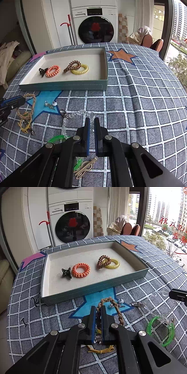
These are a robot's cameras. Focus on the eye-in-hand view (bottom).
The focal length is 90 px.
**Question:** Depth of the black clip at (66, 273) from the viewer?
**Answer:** I'd estimate 23.8 cm.

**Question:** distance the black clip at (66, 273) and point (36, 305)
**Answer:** Estimated: 12.2 cm.

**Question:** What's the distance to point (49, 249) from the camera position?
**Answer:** Depth: 40.2 cm.

